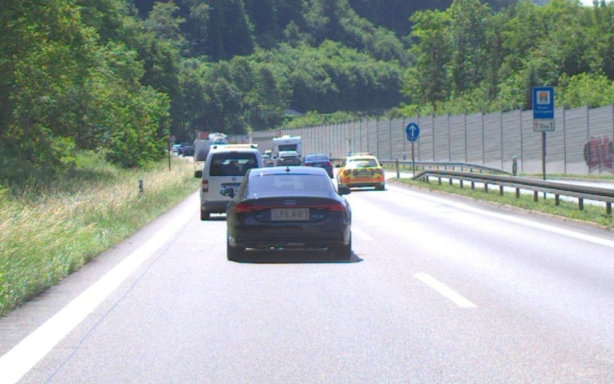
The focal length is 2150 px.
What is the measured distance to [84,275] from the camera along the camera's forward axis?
2833 centimetres

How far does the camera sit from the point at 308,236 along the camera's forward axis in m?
31.1

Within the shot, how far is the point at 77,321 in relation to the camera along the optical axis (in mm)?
20273

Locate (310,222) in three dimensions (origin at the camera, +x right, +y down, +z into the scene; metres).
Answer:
(0.05, 0.44, 31.18)

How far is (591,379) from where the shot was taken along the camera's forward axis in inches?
594

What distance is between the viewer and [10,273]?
70.1ft

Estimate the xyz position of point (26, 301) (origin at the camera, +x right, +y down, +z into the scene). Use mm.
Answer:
(-2839, 1100, 21627)

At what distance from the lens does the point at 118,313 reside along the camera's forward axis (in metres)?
21.3

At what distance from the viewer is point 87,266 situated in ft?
95.9

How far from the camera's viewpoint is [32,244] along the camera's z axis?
2411 centimetres

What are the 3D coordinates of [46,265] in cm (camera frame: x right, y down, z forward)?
(-285, 79, 2345)

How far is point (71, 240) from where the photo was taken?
29.2m
